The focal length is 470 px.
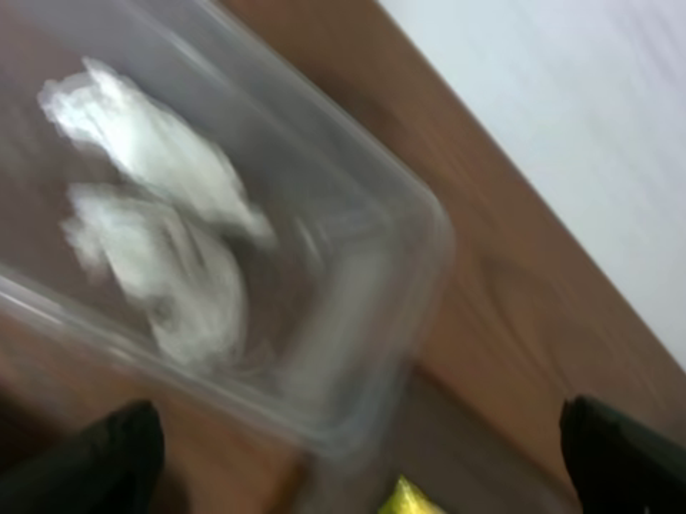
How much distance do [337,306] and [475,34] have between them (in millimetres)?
227

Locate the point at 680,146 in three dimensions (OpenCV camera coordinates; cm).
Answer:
(24.3, -8.0, 32.3)

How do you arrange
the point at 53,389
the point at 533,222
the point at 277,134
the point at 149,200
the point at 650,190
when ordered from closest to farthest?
the point at 53,389
the point at 149,200
the point at 277,134
the point at 650,190
the point at 533,222

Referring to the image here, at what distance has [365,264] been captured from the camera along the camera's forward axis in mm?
314

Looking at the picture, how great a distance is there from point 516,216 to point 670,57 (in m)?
0.164

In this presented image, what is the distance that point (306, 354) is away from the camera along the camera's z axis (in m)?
0.294

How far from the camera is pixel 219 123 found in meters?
0.281

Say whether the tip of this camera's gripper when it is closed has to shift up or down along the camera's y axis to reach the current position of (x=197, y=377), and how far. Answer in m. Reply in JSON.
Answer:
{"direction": "down", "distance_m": 0.033}

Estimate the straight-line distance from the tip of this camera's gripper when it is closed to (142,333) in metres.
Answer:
0.187

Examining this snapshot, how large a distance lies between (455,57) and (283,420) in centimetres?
29.9

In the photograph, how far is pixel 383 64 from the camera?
357 mm

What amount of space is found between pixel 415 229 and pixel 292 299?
0.088m

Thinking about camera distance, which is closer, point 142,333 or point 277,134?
point 142,333

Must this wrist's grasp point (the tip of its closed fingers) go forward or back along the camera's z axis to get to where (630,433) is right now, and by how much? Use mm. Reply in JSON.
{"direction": "back", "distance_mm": 23}

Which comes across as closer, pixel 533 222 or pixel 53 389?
pixel 53 389

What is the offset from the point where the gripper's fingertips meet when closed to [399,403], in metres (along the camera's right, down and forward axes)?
(0.037, 0.068, 0.227)

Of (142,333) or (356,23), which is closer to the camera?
(142,333)

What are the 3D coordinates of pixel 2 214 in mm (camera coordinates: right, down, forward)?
(-162, -20, 224)

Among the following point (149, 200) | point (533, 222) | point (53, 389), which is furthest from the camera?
point (533, 222)

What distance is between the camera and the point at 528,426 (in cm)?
38.5

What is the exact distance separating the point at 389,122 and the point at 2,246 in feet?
0.836

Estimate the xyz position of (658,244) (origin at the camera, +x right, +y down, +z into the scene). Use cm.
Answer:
(28.0, -1.1, 40.0)

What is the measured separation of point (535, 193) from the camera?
0.429 metres

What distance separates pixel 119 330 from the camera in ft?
0.798

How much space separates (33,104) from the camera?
0.775ft

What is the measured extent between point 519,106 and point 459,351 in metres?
0.203

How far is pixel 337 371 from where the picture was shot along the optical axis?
302 mm
